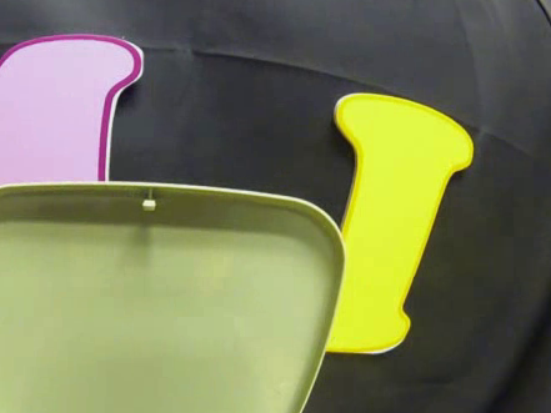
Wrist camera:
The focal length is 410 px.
<question>Could you check if the point at (366, 411) is closer to the camera than 0.95m?
[a] Yes [b] No</question>
<answer>[a] Yes</answer>
<question>Could you check if the point at (369, 172) is closer to the camera than 0.16m?
[a] No [b] Yes</question>
<answer>[a] No</answer>
<question>Could you check if the point at (196, 182) is closer to the camera than 0.8m?
[a] Yes [b] No</question>
<answer>[a] Yes</answer>
<question>Could you check if the point at (359, 187) is closer to the camera than 0.5m?
[a] No [b] Yes</question>
<answer>[b] Yes</answer>
<question>Could you check if the point at (25, 386) is closer to the camera than 0.1m?
[a] No [b] Yes</question>
<answer>[a] No</answer>
<question>Could you check if the point at (335, 126) is closer to the camera than 0.77m?
[a] No [b] Yes</question>
<answer>[b] Yes</answer>
